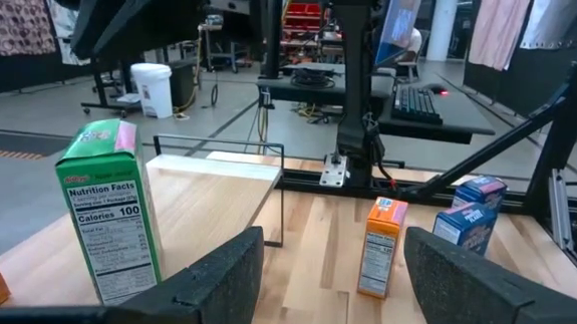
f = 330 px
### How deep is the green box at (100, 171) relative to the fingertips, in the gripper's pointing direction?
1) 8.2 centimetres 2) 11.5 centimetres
1

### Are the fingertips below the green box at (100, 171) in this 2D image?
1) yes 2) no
1

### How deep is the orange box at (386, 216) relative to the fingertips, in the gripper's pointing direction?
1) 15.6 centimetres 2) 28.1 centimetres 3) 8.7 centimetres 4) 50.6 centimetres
2

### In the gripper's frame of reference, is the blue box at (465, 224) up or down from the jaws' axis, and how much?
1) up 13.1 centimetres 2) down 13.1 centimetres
2

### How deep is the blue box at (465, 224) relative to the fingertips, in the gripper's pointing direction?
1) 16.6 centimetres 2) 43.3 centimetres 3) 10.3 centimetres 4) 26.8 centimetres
4

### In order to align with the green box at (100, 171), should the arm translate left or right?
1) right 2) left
2

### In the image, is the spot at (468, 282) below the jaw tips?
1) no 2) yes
2

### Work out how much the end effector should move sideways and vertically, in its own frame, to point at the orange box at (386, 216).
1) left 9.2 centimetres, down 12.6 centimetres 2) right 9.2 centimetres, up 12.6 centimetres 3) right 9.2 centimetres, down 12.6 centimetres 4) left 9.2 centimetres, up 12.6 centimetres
3

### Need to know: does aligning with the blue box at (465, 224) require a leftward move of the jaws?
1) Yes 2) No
2

